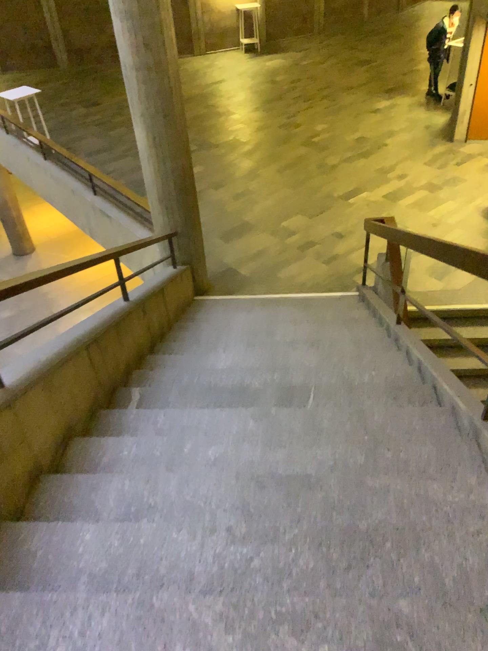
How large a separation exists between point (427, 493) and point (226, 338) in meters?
2.58

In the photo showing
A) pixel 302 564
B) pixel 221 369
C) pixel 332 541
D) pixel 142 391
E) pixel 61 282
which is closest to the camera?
pixel 302 564

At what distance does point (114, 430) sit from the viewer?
9.32ft

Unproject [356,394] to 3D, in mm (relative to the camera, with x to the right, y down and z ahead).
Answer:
(667, 447, 3191)

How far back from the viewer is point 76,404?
2791mm

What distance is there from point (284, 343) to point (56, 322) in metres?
1.94

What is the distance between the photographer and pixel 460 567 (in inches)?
68.8

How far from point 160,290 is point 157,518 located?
287cm

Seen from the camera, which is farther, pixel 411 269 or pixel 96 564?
pixel 411 269

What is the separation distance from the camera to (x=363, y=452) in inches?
97.9

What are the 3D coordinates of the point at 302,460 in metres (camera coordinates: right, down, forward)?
(0.27, 0.64, 2.43)

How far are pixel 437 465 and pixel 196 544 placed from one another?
114 cm

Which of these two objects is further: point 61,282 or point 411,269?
point 411,269

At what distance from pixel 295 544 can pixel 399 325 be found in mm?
2764

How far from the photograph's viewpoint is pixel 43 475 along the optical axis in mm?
2389

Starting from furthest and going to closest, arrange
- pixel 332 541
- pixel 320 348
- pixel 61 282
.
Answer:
pixel 320 348, pixel 61 282, pixel 332 541

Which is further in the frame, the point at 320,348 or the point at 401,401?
the point at 320,348

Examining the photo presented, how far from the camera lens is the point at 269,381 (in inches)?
138

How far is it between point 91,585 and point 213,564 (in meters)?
0.39

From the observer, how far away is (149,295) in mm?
4422

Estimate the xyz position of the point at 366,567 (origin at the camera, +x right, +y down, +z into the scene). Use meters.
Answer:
(0.40, 0.80, 1.74)

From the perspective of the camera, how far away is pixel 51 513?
2129mm

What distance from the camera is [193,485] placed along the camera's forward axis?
227 centimetres
